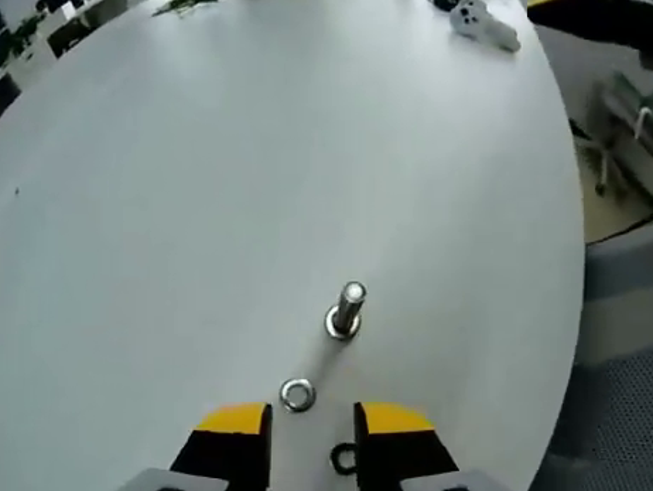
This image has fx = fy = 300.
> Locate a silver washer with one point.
(296, 396)
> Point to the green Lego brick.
no green Lego brick visible
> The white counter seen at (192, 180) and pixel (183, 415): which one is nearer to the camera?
pixel (183, 415)
